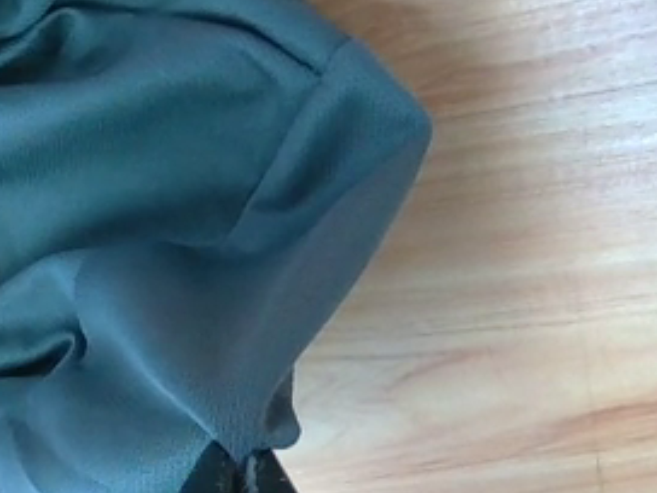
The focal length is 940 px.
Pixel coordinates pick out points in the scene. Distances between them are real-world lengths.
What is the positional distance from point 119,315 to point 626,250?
121 millimetres

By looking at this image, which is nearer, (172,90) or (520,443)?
(172,90)

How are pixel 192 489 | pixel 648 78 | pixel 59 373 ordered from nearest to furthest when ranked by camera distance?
pixel 192 489 < pixel 648 78 < pixel 59 373

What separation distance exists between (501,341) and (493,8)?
0.083 m

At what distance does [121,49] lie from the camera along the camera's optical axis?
0.225 metres

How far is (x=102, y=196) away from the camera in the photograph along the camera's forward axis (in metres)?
0.240

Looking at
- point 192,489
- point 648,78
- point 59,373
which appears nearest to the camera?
point 192,489

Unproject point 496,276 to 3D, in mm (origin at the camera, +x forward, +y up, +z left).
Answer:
(239, -8, -42)

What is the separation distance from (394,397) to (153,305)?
8.0 centimetres

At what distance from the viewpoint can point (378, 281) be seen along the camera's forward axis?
24.5cm

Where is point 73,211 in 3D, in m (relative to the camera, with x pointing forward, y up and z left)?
(0.243, 0.009, 0.067)

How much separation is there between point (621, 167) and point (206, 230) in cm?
10.0

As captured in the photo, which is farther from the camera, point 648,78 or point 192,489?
point 648,78

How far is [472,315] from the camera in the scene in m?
0.244

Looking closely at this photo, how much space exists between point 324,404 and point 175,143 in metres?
0.085

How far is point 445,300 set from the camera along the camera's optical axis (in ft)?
0.802

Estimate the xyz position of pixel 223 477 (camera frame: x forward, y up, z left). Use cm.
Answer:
(12.4, -3.1, 1.4)

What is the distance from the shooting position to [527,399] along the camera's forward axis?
0.251 m

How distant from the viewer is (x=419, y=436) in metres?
0.261

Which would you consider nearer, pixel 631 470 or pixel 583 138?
pixel 583 138

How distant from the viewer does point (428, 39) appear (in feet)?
0.723

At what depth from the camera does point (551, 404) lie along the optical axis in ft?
0.822
